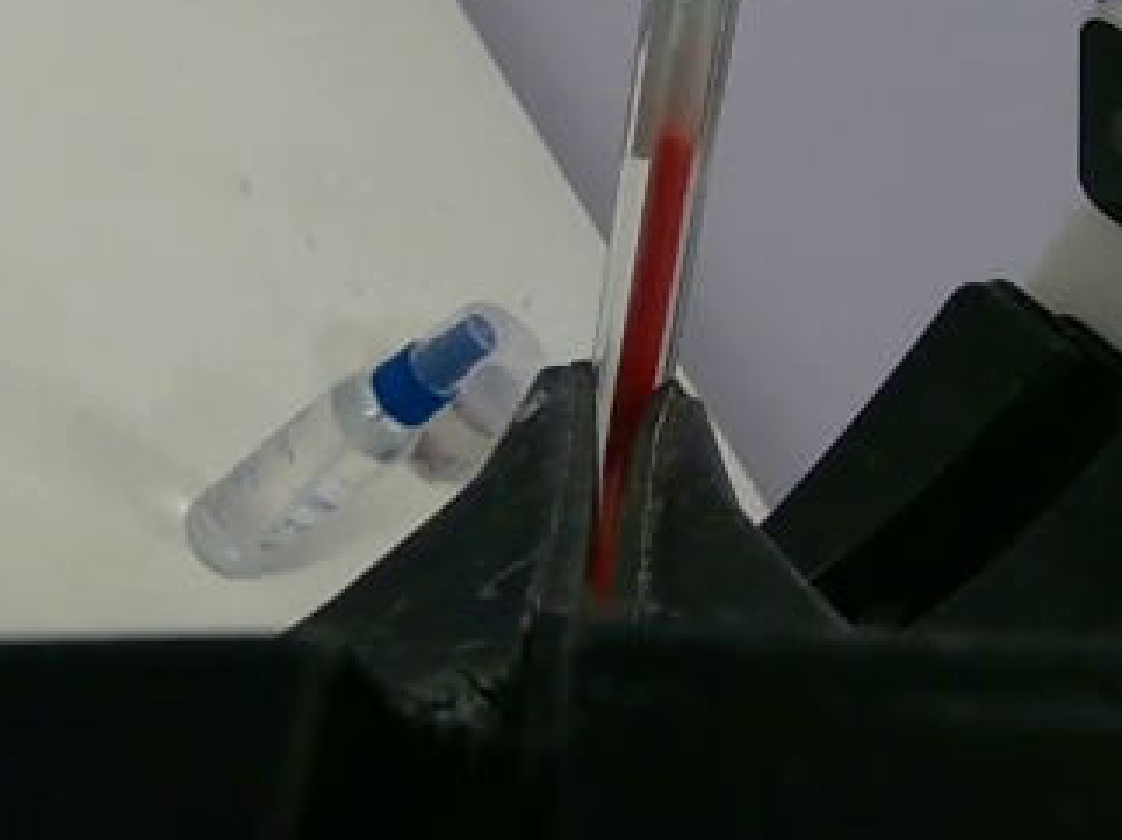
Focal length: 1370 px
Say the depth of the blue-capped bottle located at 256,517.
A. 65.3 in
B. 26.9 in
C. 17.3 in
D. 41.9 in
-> C.
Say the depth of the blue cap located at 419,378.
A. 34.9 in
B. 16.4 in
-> B.
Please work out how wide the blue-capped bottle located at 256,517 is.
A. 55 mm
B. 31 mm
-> B.
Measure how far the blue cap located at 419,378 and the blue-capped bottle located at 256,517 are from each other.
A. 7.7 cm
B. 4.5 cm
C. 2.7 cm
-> A.
